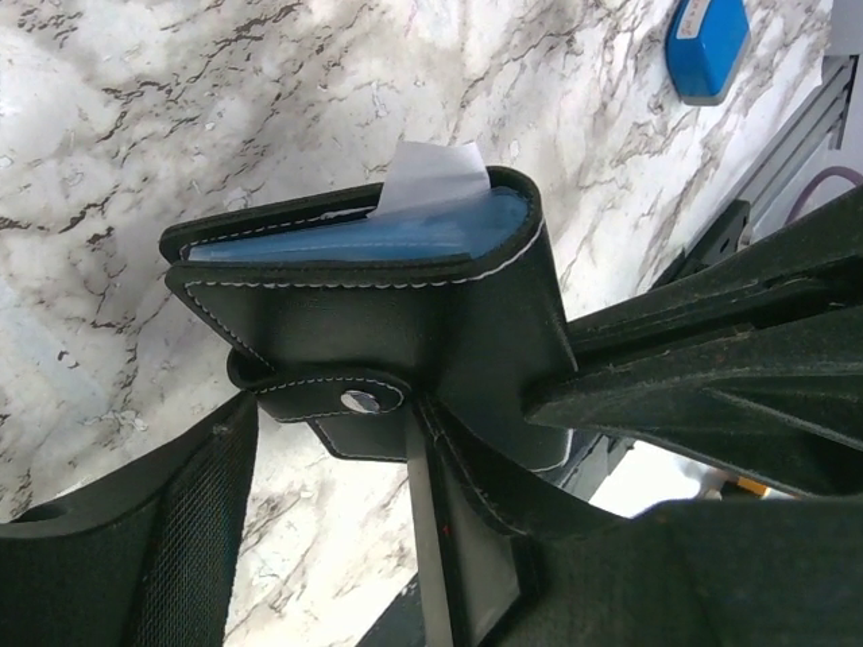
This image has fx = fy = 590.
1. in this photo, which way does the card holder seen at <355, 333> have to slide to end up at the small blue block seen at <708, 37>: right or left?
right
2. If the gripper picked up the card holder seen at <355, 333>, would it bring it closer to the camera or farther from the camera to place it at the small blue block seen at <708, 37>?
farther
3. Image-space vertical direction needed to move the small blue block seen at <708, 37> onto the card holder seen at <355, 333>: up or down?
down
